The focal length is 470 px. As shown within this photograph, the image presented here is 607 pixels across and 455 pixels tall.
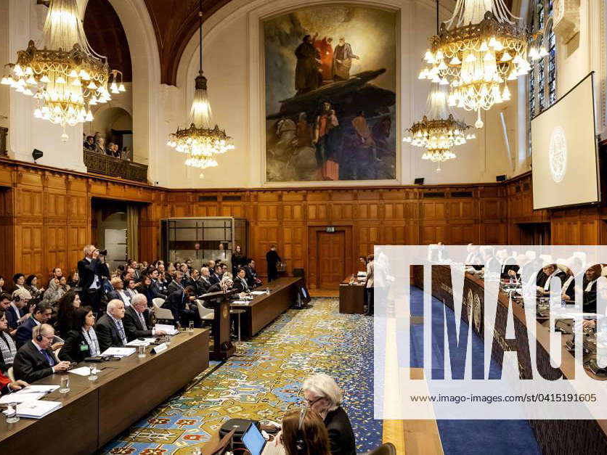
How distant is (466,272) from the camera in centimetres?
1069

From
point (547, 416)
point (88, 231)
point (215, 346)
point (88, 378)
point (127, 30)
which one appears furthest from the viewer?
point (127, 30)

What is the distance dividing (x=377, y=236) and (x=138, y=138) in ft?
29.6

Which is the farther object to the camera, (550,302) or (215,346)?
(215,346)

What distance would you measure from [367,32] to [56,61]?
1311 centimetres

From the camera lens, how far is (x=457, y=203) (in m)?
16.4

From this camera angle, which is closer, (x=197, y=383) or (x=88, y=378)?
(x=88, y=378)

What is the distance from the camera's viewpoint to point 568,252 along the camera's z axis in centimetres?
970

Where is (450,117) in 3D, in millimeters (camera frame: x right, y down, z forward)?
(3295, -2457, 10531)

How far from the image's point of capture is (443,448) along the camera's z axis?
3.95 meters

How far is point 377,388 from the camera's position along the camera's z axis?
6247 millimetres

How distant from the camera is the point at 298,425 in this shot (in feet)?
7.57

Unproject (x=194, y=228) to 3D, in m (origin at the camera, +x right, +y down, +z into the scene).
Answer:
(-3.78, 0.03, 16.34)

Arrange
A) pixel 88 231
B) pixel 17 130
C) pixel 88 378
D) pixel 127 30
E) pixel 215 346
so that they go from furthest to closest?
pixel 127 30
pixel 88 231
pixel 17 130
pixel 215 346
pixel 88 378

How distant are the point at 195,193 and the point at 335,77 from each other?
21.9ft

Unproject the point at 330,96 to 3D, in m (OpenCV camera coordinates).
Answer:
(0.97, -4.76, 17.11)

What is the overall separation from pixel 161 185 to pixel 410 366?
42.8 ft

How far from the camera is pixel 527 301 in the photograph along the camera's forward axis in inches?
247

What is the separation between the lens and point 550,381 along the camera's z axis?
390 centimetres

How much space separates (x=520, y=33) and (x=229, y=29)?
14.2m

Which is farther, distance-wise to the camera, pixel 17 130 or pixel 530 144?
pixel 530 144

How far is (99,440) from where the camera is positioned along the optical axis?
14.0ft

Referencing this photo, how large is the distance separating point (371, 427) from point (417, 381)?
0.74 m
